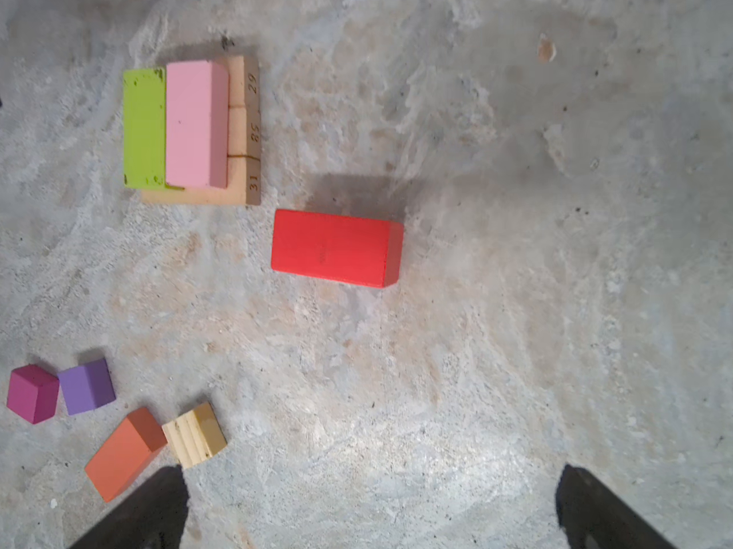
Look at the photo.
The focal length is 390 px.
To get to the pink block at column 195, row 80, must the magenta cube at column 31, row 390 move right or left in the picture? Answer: right
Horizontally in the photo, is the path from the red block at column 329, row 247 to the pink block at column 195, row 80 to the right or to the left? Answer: left
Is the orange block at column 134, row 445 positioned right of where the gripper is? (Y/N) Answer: N
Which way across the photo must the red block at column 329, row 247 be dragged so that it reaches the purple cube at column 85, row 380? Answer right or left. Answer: left
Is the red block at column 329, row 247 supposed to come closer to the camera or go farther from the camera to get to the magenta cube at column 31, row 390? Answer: farther
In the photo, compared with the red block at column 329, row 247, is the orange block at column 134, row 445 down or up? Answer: down
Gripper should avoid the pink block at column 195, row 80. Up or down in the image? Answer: down
